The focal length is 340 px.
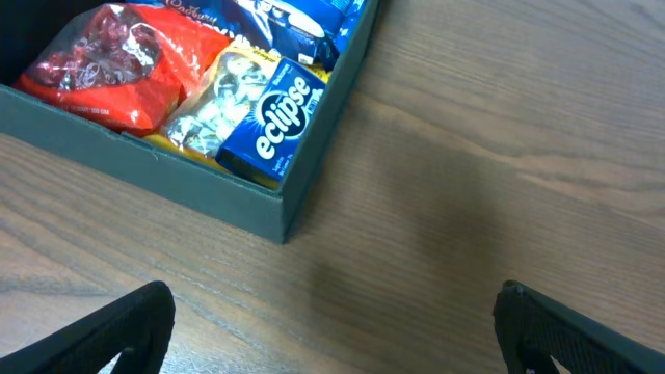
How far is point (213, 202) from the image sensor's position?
0.181 meters

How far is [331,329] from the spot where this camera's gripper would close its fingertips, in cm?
11.3

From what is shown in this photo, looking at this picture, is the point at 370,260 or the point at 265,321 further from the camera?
the point at 370,260

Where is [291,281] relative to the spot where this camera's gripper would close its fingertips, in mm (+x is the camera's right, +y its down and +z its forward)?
(-23, 23, 111)

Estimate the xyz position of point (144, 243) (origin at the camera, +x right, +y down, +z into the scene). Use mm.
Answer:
(-112, 35, 204)

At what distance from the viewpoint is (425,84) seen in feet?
0.938

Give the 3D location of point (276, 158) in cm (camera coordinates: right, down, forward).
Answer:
(-2.7, -1.4, 17.3)

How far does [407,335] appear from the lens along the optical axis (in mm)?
200

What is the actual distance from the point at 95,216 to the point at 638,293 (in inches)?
14.25

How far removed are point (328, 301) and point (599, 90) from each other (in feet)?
1.032

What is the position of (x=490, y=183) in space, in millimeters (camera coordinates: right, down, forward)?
(121, -2, 252)

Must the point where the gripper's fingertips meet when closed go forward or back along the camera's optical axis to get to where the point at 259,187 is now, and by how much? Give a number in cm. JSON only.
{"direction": "forward", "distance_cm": 4.8}

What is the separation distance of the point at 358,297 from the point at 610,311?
17.0cm

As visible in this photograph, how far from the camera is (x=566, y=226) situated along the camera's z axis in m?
0.245

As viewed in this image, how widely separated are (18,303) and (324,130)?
0.198 m

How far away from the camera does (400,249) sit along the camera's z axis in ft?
0.728

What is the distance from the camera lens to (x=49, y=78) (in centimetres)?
19.8

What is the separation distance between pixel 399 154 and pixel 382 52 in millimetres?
103

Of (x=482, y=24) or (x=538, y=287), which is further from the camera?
(x=482, y=24)

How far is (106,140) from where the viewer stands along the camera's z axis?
15.5 cm

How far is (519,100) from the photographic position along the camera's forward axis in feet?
0.958

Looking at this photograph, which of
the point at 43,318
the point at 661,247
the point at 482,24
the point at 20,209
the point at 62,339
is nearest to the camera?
the point at 62,339

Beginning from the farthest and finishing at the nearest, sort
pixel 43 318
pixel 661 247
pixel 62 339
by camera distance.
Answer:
pixel 661 247
pixel 43 318
pixel 62 339

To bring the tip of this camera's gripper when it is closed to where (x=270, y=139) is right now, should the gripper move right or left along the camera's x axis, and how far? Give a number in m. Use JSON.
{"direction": "left", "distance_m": 0.030}

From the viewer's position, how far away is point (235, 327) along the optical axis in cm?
19.1

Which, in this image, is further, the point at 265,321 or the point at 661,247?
the point at 661,247

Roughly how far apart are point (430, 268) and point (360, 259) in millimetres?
47
